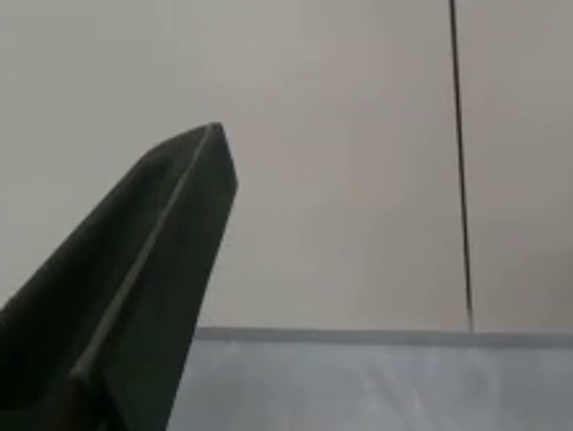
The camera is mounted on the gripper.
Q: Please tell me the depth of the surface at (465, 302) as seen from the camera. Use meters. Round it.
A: 0.62 m
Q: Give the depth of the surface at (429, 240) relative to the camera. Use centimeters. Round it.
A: 57 cm
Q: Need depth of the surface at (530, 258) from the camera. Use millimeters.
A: 571 mm
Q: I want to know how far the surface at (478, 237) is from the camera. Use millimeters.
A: 560 mm
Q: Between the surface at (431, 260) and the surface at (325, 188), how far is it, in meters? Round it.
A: 0.10 m
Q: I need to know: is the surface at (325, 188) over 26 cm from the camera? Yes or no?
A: yes
